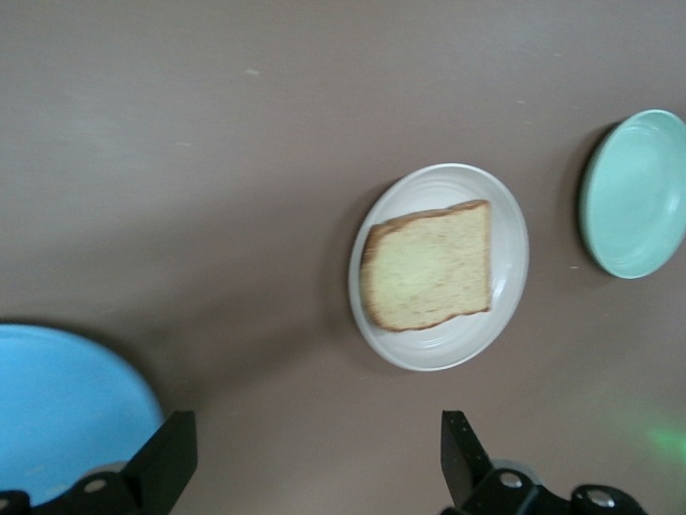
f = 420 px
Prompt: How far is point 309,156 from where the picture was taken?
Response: Depth: 34.6 centimetres.

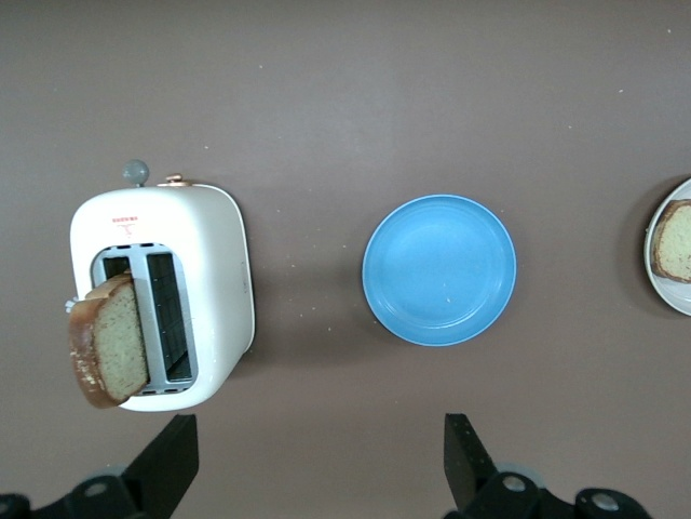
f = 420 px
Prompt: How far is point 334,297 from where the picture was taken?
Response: Depth: 56.6 centimetres.

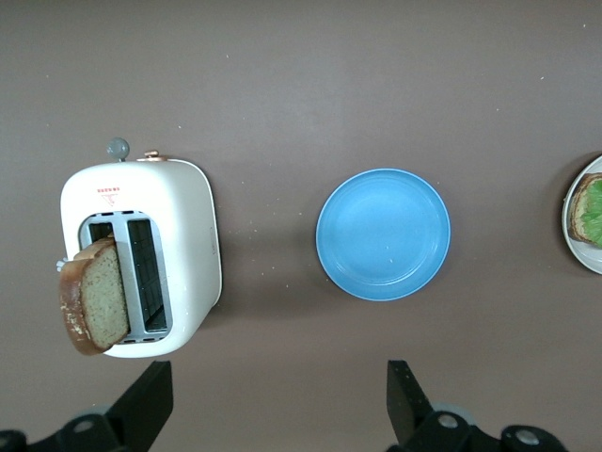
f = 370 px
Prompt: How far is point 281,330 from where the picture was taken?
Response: Depth: 58.4 centimetres.

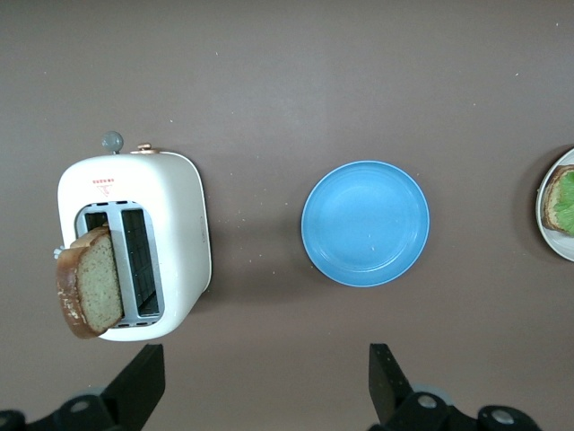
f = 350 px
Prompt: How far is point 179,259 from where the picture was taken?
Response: Depth: 41.4 centimetres.

